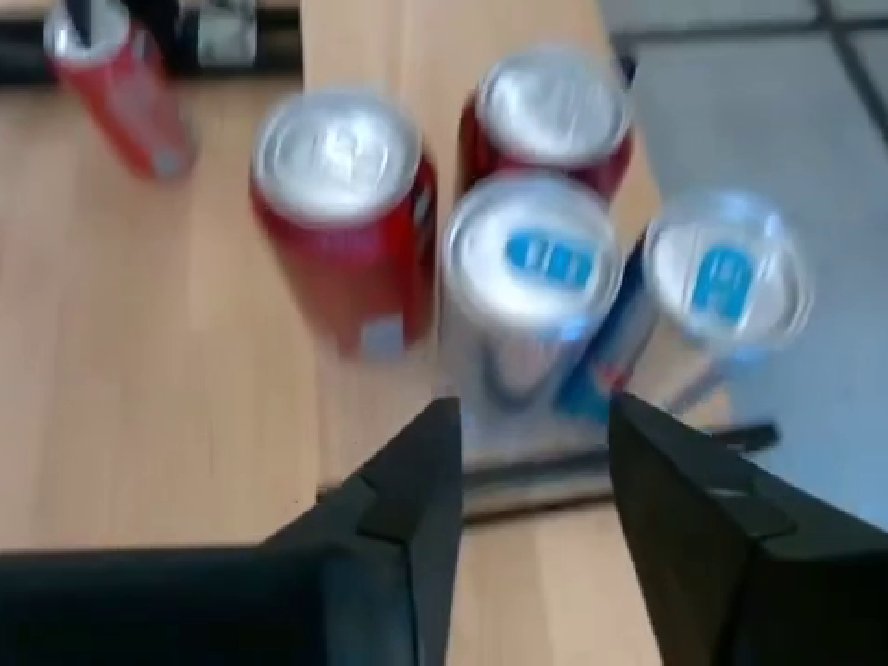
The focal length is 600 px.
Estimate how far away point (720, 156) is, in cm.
158.1
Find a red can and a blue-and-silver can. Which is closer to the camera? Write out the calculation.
Red can: at (111, 71), depth ≈ 39.6 cm
Blue-and-silver can: at (531, 246), depth ≈ 16.9 cm
Depths: 16.9 < 39.6
Closer: blue-and-silver can
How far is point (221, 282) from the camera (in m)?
0.468
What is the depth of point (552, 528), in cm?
41.3
